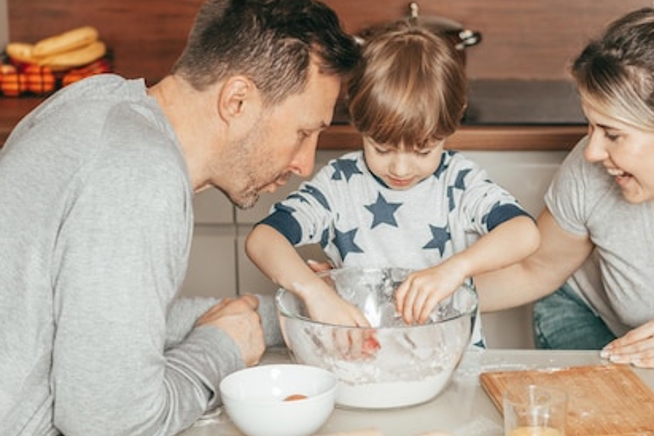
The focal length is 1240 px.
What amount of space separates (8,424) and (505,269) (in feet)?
3.48

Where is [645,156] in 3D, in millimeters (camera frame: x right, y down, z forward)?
(485, -93, 1868)

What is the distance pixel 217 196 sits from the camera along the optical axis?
104 inches

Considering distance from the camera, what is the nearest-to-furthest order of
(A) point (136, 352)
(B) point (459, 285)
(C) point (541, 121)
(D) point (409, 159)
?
1. (A) point (136, 352)
2. (B) point (459, 285)
3. (D) point (409, 159)
4. (C) point (541, 121)

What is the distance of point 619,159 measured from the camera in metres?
1.88

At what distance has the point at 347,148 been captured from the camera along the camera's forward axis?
254 cm

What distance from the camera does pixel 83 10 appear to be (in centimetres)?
324

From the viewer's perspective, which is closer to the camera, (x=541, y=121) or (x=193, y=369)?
(x=193, y=369)

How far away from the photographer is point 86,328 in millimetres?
1281

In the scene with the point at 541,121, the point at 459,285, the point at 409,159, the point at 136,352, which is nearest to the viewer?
the point at 136,352

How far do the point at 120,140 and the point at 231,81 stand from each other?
23 cm

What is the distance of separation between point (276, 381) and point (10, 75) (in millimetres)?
1800

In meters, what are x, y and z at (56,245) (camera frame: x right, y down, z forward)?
(-0.28, 0.03, 1.31)

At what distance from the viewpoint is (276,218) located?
1982mm

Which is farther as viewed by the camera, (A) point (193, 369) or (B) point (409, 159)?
(B) point (409, 159)

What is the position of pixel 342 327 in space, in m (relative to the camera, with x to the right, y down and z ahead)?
(0.02, 0.13, 1.46)

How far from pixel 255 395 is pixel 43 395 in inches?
9.7

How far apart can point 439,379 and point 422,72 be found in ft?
2.05

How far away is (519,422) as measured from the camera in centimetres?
132

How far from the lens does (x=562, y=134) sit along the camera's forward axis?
2.52 m

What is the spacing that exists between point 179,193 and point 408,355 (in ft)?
1.10

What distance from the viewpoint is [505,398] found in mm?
1337

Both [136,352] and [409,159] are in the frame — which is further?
[409,159]
